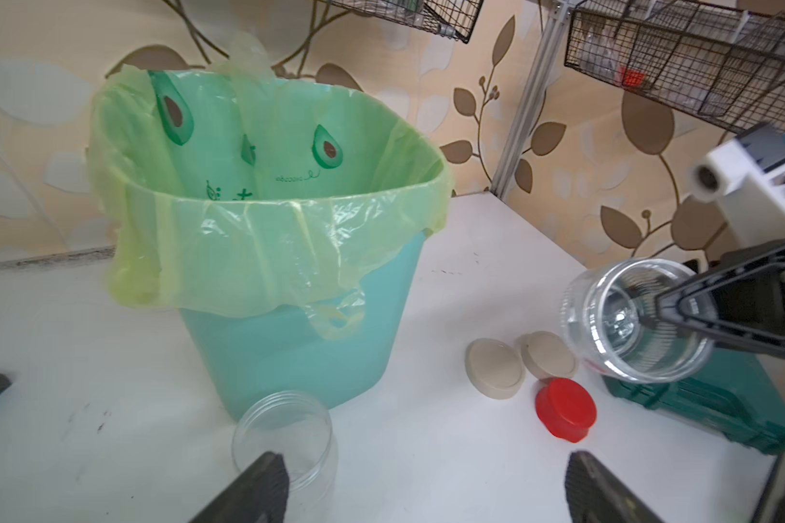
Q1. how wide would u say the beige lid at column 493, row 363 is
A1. 0.080 m

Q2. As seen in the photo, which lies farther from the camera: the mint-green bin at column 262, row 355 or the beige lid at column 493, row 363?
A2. the beige lid

